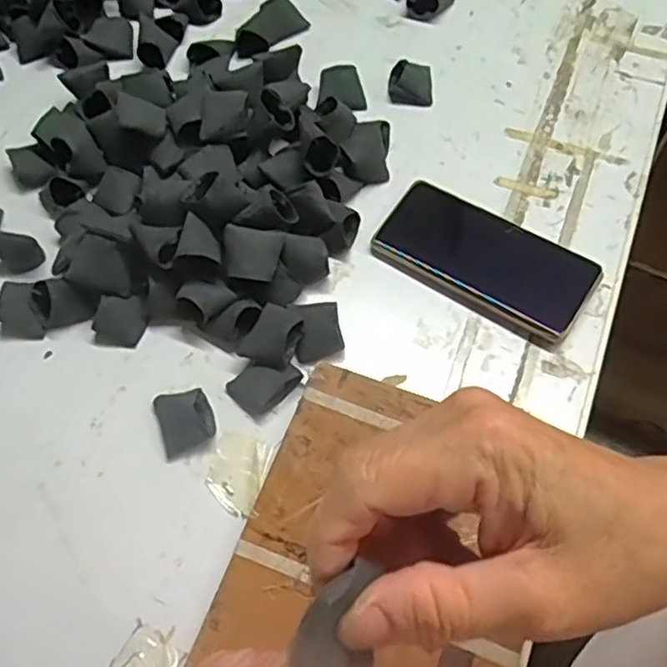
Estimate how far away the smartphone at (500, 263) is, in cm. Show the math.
Edge pixels: (388, 215), (583, 307)
Actual size parallel to the image plane ≈ 16.4 cm
Size in the image = √((583 - 388)² + (307 - 215)²) = 216 px
Focal length ≈ 660 px
Distance from the camera = focal length × actual size / size in the image = 660 × 16.4 / 216 = 50.1 cm
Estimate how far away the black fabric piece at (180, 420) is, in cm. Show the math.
Edge pixels: (161, 394), (179, 457)
Actual size parallel to the image plane ≈ 4.5 cm
Size in the image = √((179 - 161)² + (457 - 394)²) = 66 px
Distance from the camera = focal length × actual size / size in the image = 660 × 4.5 / 66 = 45.0 cm
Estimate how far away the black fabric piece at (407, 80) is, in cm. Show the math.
Edge pixels: (405, 59), (405, 105)
Actual size parallel to the image plane ≈ 4.0 cm
Size in the image = 105 - 59 = 46 px
Distance from the camera = focal length × actual size / size in the image = 660 × 4.0 / 46 = 57.4 cm
